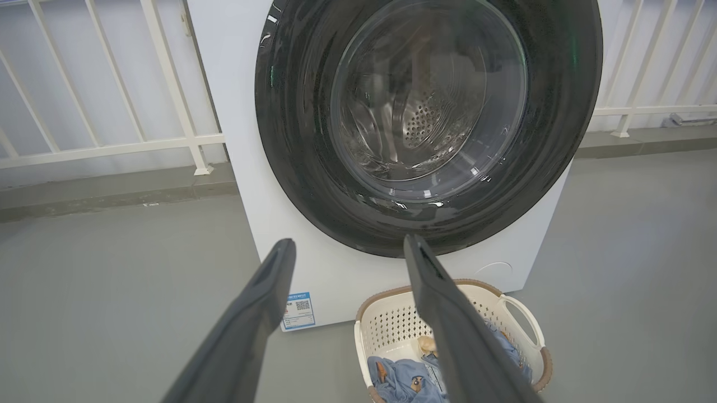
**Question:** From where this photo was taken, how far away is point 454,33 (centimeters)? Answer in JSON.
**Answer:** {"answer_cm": 37.7}

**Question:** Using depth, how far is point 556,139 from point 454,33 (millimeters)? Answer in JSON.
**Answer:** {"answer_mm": 221}

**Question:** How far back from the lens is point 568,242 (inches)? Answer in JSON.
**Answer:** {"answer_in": 32.7}

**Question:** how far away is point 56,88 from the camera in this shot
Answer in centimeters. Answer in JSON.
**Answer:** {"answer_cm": 95.6}

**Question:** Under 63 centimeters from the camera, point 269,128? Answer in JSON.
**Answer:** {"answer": true}

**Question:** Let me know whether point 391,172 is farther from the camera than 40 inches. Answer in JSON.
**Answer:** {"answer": false}

